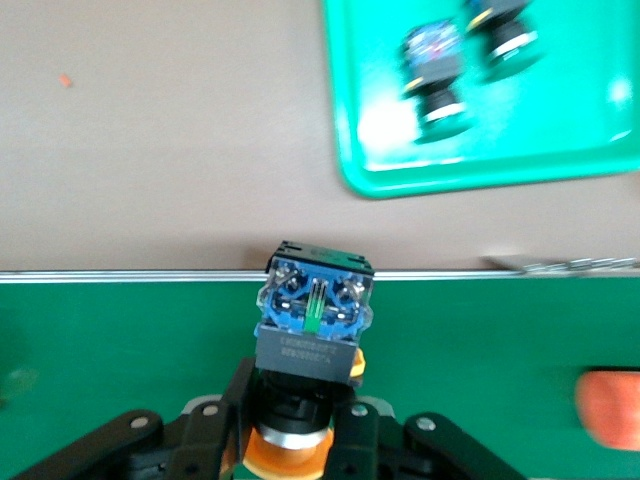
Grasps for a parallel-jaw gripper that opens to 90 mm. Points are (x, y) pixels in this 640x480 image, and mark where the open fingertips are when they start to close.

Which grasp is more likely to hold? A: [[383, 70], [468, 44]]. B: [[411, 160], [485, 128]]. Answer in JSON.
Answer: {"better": "A", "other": "slips"}

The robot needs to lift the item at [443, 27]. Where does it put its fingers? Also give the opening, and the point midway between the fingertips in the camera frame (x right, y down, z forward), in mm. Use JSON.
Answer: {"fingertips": [[392, 102], [469, 73]], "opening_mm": 63, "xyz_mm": [84, -119, 299]}

